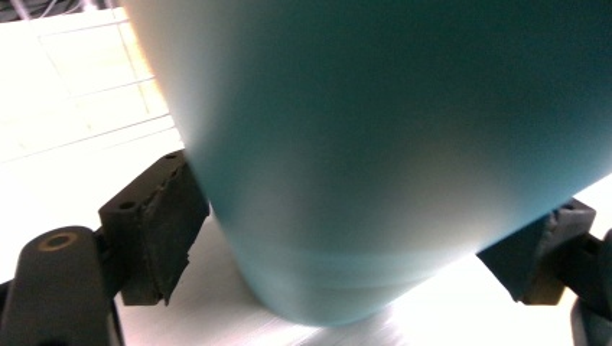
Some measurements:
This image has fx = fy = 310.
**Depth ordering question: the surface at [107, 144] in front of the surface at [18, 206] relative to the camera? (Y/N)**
N

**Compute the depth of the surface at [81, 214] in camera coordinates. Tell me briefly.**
About 12.0 centimeters from the camera.

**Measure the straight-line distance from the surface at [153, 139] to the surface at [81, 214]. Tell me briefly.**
Somewhere around 4.5 centimeters.

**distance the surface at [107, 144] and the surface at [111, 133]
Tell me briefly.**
roughly 0.8 centimeters

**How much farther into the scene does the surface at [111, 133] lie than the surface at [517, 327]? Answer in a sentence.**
The surface at [111, 133] sits 4.6 centimeters further back.

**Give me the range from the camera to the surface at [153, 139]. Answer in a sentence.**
It's roughly 14.8 centimeters from the lens.

